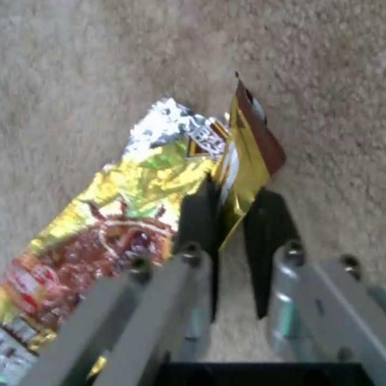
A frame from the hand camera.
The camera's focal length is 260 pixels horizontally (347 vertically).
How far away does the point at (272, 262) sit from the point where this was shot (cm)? Its depth is about 8.7 cm.
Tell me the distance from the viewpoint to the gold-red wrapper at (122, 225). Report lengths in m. Somewhere near 0.132 m.
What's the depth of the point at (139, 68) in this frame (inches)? Estimated at 5.3 in.
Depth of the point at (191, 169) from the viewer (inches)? 5.4 in, roughly.
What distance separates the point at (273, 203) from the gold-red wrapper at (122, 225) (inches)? approx 2.9 in
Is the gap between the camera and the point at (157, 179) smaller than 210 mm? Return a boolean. true
